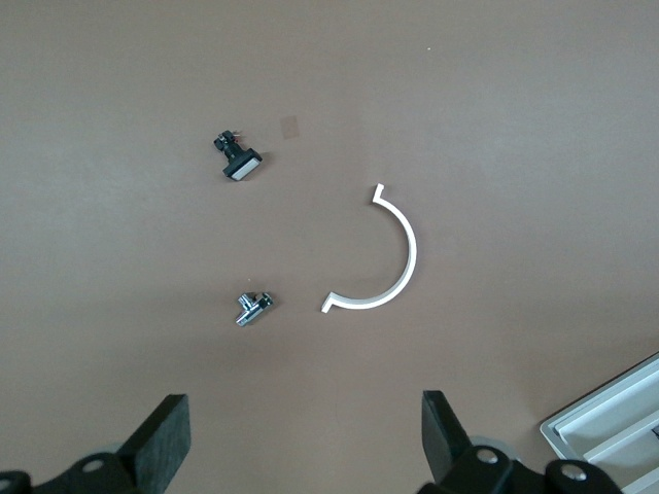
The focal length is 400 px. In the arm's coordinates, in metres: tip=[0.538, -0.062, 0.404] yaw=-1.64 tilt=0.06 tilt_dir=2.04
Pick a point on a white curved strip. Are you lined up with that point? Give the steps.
White curved strip: at (335, 298)
Where the gripper would land: (341, 260)
Offset right in the picture ≈ -0.009 m
Offset up in the picture ≈ -0.054 m
Picture right, in the arm's axes = (cos(yaw), sin(yaw)) = (cos(-1.64), sin(-1.64)) = (-0.069, -0.998)
Picture up, in the arm's axes = (-sin(yaw), cos(yaw)) = (0.998, -0.069)
Move = offset right × picture right + offset up × picture up = -0.009 × (-0.069, -0.998) + (-0.054) × (0.998, -0.069) = (-0.053, 0.013) m
New position = tip + move = (0.538, -0.062) + (-0.053, 0.013) = (0.485, -0.049) m
Distance to move = √((-0.053)² + 0.013²) = 0.055 m
Lined up (within 0.02 m)? 0.055 ≥ 0.02, so no
